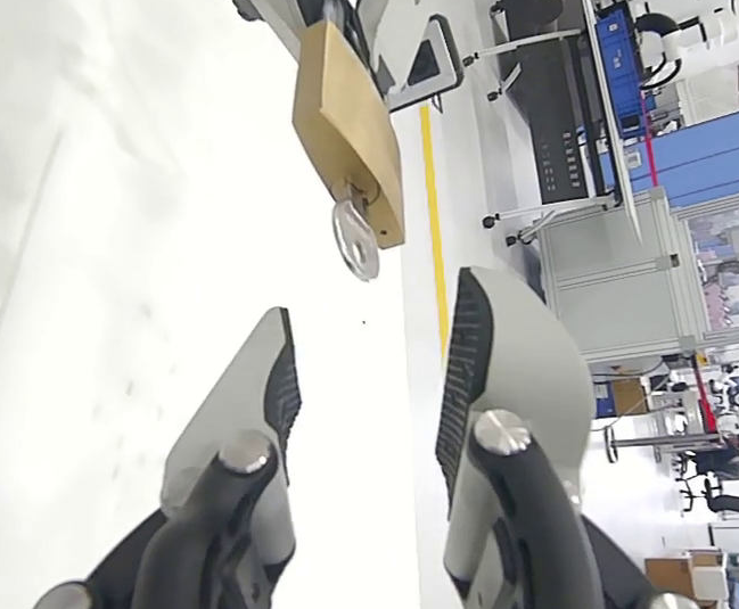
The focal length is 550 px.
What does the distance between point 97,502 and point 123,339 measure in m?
0.09

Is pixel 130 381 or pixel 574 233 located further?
pixel 574 233

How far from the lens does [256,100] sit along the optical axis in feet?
1.49

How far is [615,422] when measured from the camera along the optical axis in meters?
4.55

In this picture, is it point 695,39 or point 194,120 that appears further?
point 695,39

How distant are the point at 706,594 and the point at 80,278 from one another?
237.63 inches

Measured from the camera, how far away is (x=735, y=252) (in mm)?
3000

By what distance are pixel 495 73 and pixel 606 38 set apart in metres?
0.99

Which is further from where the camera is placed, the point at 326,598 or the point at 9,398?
the point at 326,598

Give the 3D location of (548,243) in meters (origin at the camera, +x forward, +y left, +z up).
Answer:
(3.398, -1.126, 0.397)

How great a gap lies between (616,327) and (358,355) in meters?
2.97

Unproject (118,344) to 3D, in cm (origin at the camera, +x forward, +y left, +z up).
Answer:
(31.2, 14.7, -2.2)

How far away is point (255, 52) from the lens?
0.47 metres

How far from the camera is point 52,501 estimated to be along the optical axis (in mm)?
264

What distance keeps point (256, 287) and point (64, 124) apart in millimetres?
169

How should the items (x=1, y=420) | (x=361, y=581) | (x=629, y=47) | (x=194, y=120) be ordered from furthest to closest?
1. (x=629, y=47)
2. (x=361, y=581)
3. (x=194, y=120)
4. (x=1, y=420)

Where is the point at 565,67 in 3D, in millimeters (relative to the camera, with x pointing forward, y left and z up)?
(3070, -1120, 1351)

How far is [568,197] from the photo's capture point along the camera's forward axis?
9.457ft

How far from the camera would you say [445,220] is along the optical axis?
2.61 metres

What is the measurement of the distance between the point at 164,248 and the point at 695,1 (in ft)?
14.74

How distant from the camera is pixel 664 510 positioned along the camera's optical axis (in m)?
5.79

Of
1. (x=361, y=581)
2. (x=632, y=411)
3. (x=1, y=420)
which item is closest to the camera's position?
(x=1, y=420)

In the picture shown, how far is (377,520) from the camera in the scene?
47.1cm
